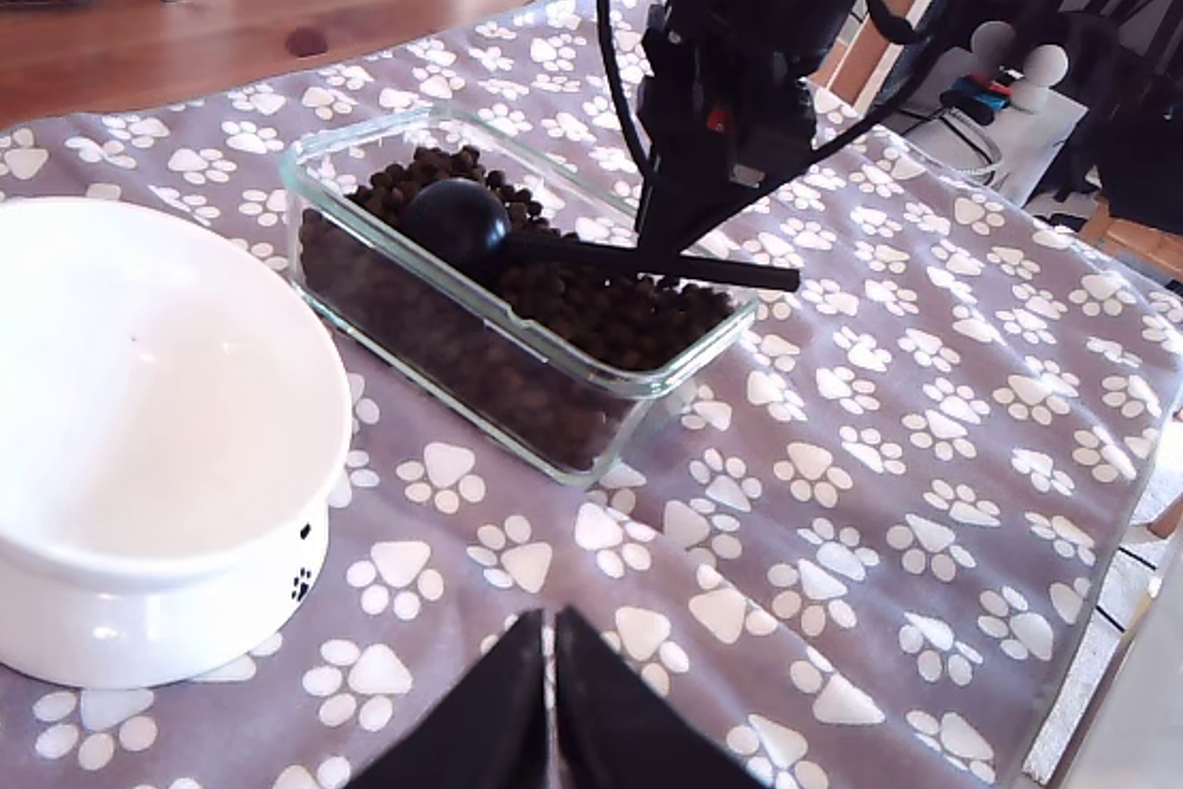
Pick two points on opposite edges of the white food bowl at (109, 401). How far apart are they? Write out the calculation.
Physical size ≈ 15.0 cm
Edges: (33, 200), (215, 667)
Size in the image = √((215 − 33)² + (667 − 200)²) = 501 px
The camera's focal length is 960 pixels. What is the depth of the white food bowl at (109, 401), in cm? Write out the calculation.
Depth = focal length × physical size ÷ size in the image = 960 × 15.0 ÷ 501 = 28.7 cm
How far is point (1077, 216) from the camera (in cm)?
239.7
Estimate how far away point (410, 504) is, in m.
0.356
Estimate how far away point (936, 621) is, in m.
0.372
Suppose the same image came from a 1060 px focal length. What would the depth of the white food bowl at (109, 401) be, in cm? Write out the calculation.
Depth = focal length × physical size ÷ size in the image = 1060 × 15.0 ÷ 501 = 31.7 cm
